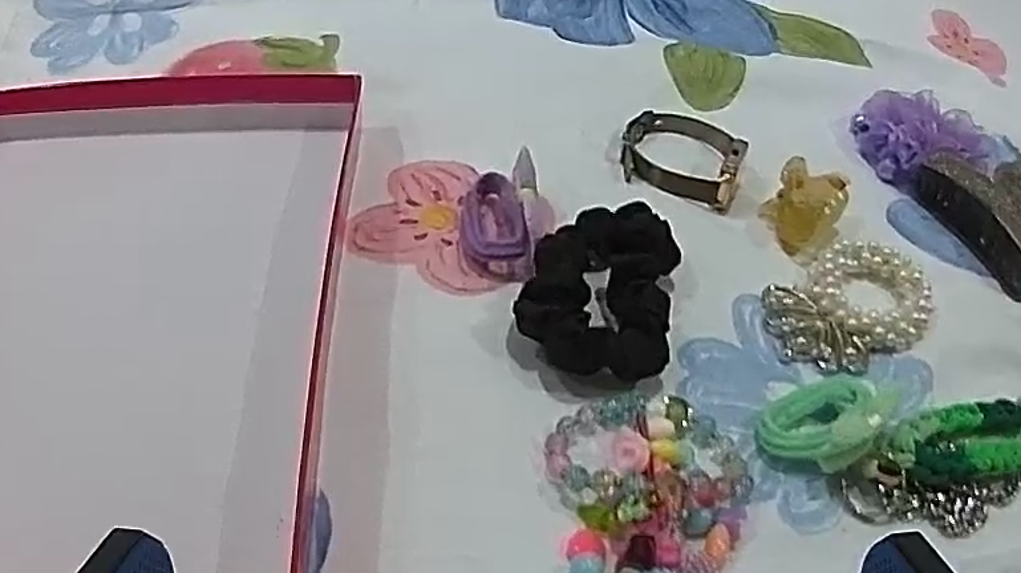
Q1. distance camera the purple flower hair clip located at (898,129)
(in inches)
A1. 16.0 in

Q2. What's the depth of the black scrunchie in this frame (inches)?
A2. 12.1 in

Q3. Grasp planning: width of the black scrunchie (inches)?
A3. 2.0 in

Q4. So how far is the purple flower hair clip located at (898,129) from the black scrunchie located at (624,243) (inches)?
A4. 8.1 in

